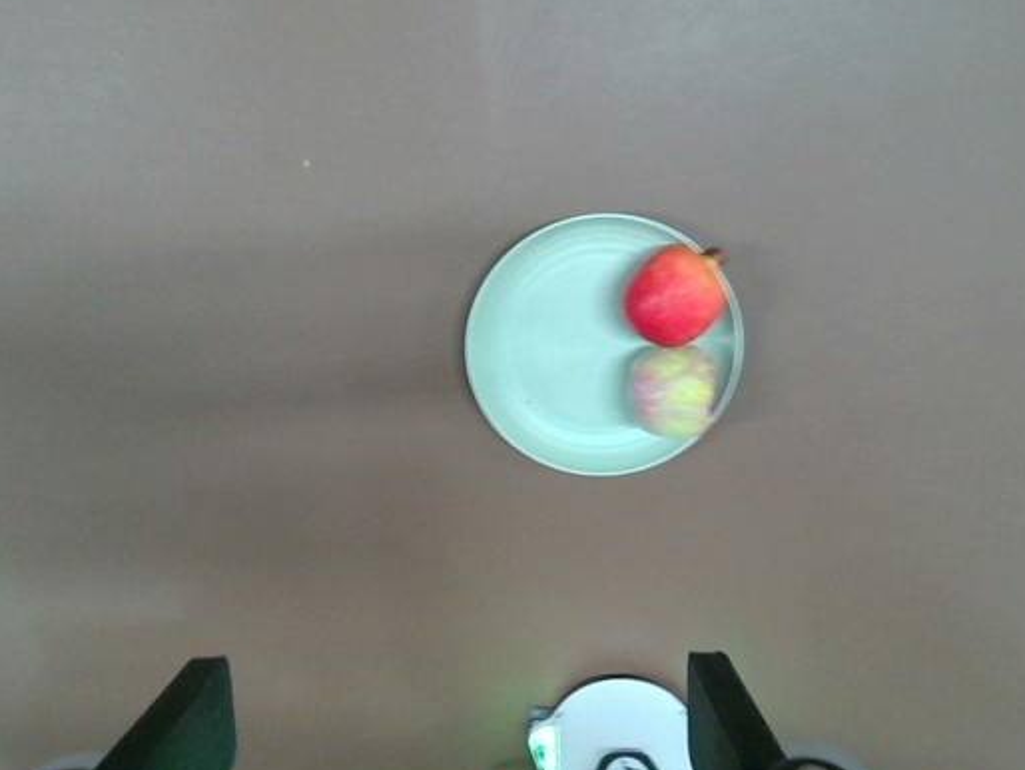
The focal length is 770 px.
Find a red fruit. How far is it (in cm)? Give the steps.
Pixel: (677, 298)
Opposite edges: (648, 260), (710, 322)
Apparent span = sqrt((710 - 648)^2 + (322 - 260)^2) = 88 px
Physical span: about 6.4 cm
Depth = focal length * physical span / apparent span = 770 * 6.4 / 88 = 56.0 cm
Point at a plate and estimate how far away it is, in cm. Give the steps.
Pixel: (553, 344)
Opposite edges: (583, 216), (583, 473)
Apparent span = 473 - 216 = 257 px
Physical span: about 21.9 cm
Depth = focal length * physical span / apparent span = 770 * 21.9 / 257 = 65.6 cm
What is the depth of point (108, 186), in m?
0.638
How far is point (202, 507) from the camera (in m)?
0.737
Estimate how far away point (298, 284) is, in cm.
65.6
